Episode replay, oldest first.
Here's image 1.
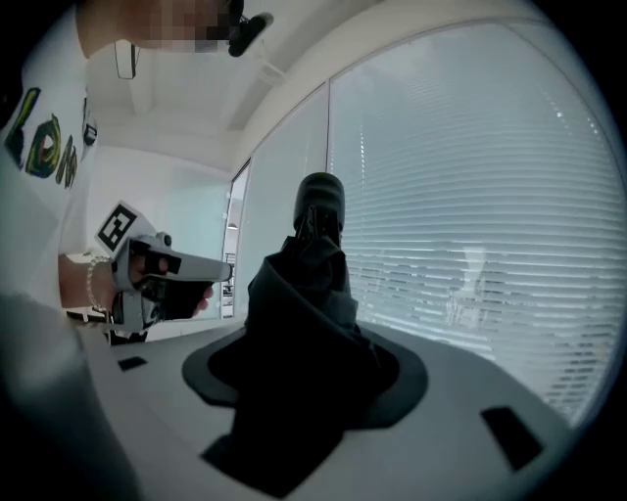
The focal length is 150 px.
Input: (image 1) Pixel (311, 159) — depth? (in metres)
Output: Somewhere near 0.718 metres.
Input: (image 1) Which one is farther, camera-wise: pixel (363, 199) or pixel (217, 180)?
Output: Pixel (217, 180) is deeper.
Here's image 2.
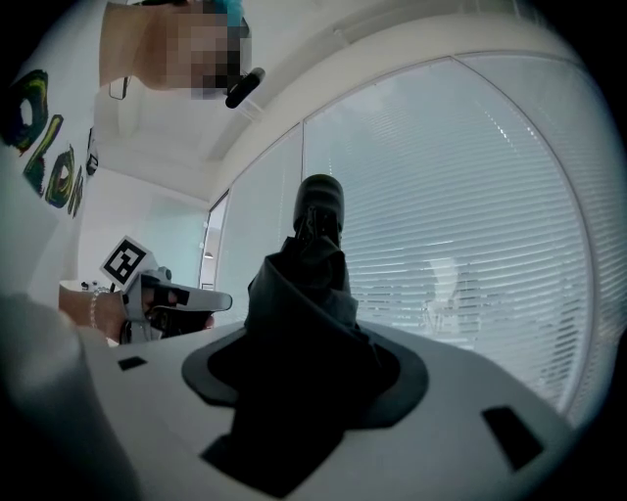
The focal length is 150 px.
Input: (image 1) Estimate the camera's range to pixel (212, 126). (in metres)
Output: That's 1.877 metres.
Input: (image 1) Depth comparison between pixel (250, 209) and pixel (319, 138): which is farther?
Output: Pixel (250, 209) lies farther out.
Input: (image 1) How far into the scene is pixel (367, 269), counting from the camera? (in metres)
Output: I'd estimate 0.468 metres.
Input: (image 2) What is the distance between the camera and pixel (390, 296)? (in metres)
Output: Pixel (390, 296) sits about 0.419 metres away.
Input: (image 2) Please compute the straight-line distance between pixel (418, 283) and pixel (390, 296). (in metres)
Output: I get 0.094 metres.
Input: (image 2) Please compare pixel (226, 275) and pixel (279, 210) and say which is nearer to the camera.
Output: Pixel (279, 210) is the nearer one.
